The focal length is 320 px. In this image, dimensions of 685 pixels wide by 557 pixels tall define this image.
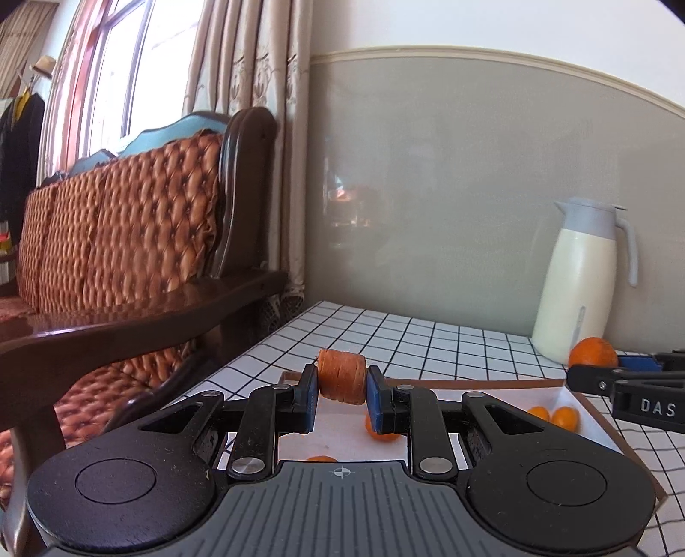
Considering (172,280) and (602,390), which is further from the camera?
(172,280)

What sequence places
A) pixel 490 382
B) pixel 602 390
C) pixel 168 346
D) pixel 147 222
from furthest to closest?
pixel 147 222
pixel 168 346
pixel 490 382
pixel 602 390

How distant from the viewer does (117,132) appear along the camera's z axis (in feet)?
3.448

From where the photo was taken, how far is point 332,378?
137mm

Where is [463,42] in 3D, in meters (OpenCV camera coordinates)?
(0.262, -0.545, 0.490)

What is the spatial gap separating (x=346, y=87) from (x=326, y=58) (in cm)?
9.8

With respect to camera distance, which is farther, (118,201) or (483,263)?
(118,201)

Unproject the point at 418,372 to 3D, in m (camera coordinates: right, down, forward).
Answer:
(0.105, 0.106, 0.428)

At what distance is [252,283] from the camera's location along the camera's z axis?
55.2 centimetres

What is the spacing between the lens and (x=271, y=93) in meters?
0.589

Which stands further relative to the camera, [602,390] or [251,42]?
[251,42]

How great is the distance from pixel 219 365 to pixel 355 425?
339 mm

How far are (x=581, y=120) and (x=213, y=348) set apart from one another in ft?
2.789

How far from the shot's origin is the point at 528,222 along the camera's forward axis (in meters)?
0.539

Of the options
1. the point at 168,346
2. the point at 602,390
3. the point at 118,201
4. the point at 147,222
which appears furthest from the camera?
the point at 118,201

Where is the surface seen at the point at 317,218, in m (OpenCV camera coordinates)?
(-0.054, -0.172, 0.699)

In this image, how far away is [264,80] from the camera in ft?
1.919

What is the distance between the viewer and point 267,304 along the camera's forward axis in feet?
2.273

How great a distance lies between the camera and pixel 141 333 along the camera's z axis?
334 mm

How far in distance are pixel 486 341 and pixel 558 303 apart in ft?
0.496

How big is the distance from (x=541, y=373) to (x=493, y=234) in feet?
0.935

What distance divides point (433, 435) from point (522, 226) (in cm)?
60.1

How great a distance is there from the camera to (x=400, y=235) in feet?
2.109
